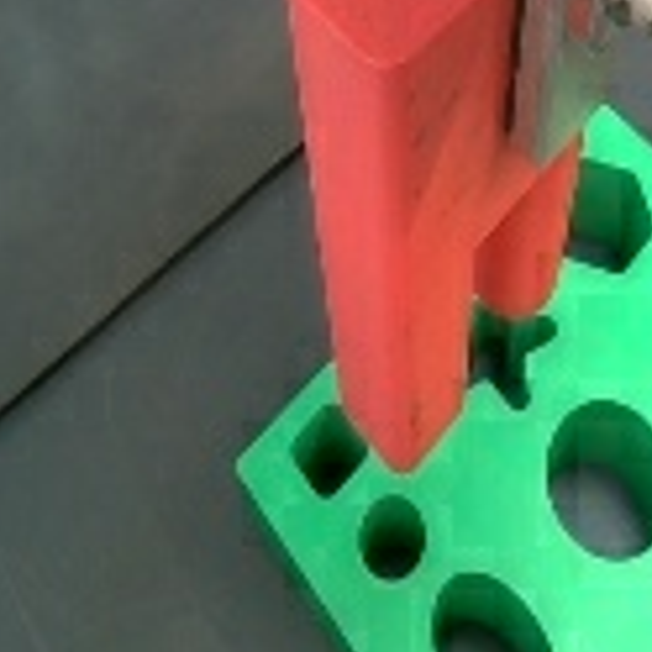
- Could you check which is nearer to the camera, the point at (460,291) or the point at (34,260)?
- the point at (460,291)
- I'd like the distance from the camera to the green block at (623,565). Answer in cm. Round it. If it isn't there, say 'none'.
- 32 cm
- What's the distance from my viewpoint to the point at (507,165) (cm)? Round it.
- 15 cm
